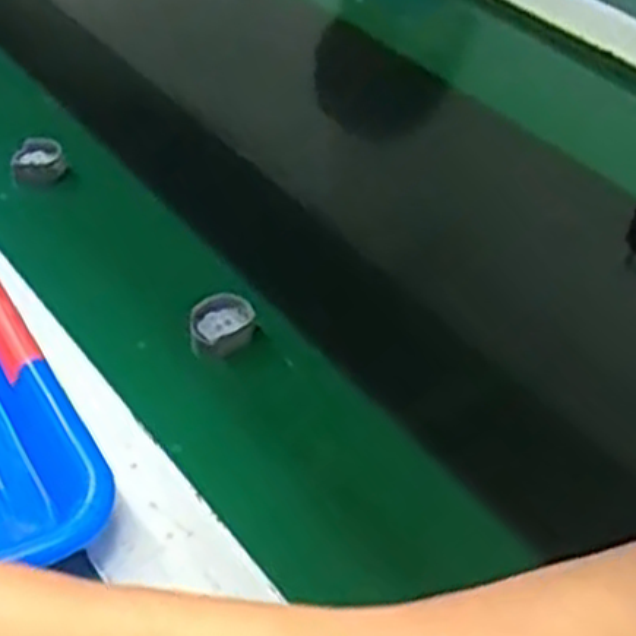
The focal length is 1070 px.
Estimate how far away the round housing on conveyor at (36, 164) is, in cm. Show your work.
Edges: (9, 164), (68, 164)
Real size ≈ 3.2 cm
Size in the image = 68 - 9 = 59 px
Depth = focal length · real size / size in the image = 1070 · 3.2 / 59 = 58.0 cm
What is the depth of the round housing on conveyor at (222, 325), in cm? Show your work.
Edges: (188, 325), (257, 325)
Real size ≈ 3.1 cm
Size in the image = 257 - 188 = 69 px
Depth = focal length · real size / size in the image = 1070 · 3.1 / 69 = 48.1 cm
